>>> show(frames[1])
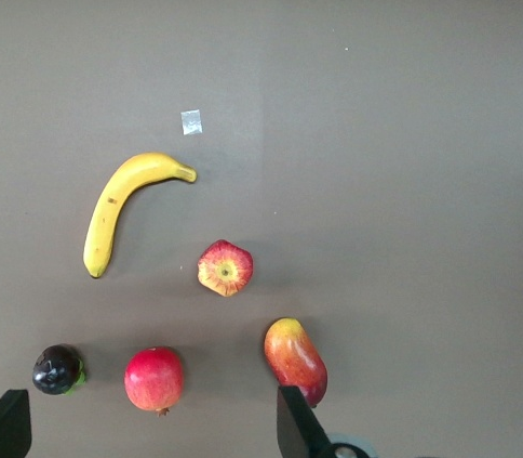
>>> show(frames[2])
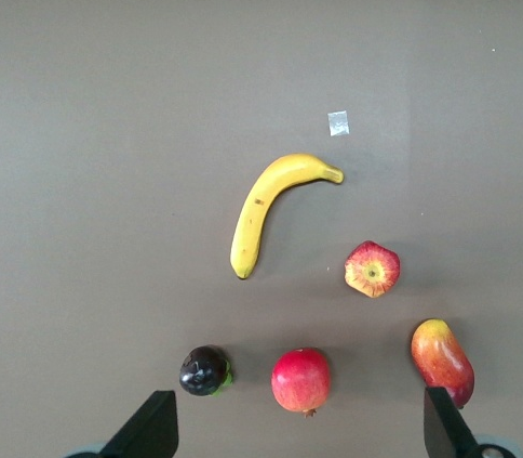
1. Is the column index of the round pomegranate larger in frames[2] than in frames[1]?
Yes
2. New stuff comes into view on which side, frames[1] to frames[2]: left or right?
Left
